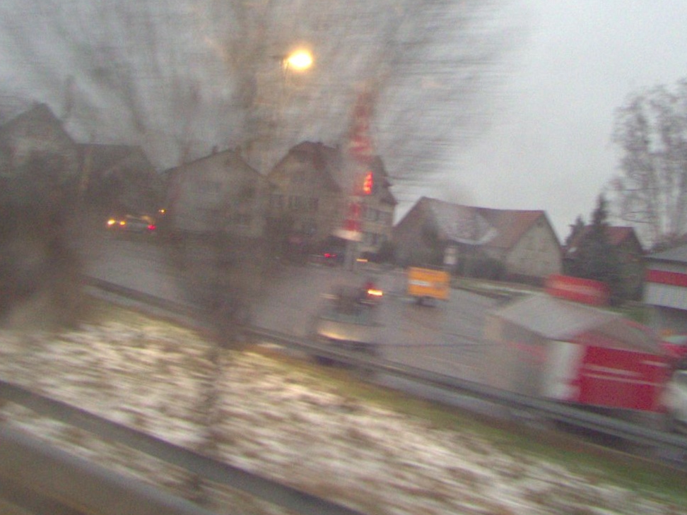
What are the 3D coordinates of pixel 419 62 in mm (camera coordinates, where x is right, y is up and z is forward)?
(679, 1673, 6129)

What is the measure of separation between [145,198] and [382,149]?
2.12 meters

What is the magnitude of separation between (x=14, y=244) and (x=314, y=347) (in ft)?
28.4

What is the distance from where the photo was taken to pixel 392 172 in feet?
19.9

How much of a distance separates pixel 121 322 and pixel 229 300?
15.1 m

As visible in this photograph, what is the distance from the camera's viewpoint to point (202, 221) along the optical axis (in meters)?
6.32

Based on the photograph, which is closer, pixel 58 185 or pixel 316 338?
pixel 316 338

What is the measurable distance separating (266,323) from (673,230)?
70.5 m

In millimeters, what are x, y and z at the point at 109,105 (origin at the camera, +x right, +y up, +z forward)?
(-2246, 1406, 6710)

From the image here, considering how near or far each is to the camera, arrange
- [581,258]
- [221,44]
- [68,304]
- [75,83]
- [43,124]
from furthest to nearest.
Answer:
[581,258] → [68,304] → [75,83] → [43,124] → [221,44]

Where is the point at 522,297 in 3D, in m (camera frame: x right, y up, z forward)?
(4.88, -1.03, 18.92)

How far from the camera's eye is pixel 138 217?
6.25 metres

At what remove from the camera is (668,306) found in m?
37.9

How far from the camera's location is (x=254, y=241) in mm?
6374

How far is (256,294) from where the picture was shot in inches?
255

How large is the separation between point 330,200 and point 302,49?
1.81m

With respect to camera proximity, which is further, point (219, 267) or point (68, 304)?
point (68, 304)

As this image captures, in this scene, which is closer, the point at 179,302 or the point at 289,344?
the point at 179,302

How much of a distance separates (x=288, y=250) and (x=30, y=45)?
2.68 m

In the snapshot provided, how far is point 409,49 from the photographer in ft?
17.0

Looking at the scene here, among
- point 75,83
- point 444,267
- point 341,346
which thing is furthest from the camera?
point 444,267

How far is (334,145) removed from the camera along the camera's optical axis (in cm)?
599

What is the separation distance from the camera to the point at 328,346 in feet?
58.1
